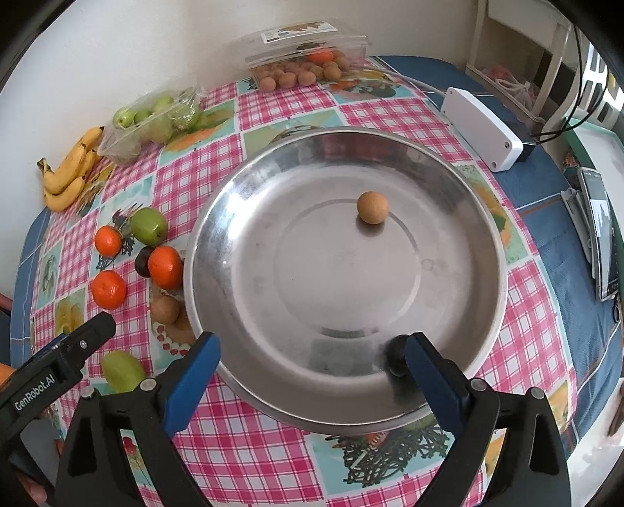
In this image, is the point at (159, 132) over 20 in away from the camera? no
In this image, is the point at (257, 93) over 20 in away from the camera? no
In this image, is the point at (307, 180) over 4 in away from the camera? yes
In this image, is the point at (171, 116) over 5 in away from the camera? yes
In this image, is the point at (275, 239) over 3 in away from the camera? yes
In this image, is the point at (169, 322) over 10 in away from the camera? no
